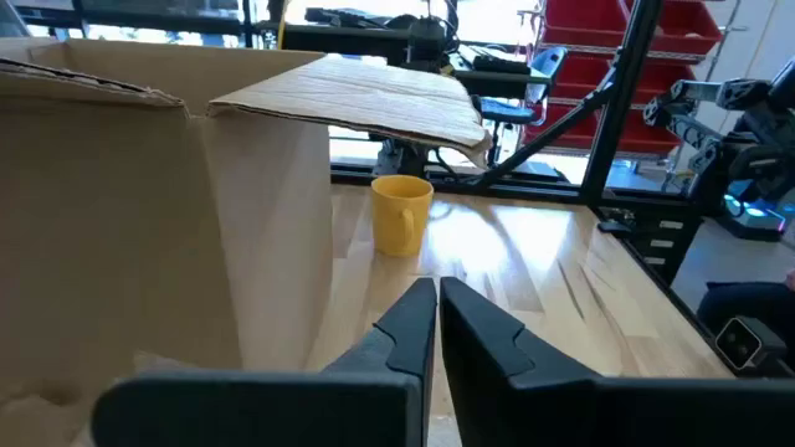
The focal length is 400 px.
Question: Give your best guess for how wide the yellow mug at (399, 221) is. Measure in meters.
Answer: 0.074

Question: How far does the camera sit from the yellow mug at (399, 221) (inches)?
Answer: 21.2

